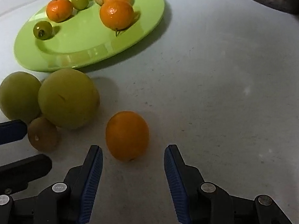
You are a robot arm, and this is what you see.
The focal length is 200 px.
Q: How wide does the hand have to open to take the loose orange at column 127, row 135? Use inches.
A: 1.2 inches
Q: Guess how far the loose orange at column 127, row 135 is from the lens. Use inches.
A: 5.0 inches
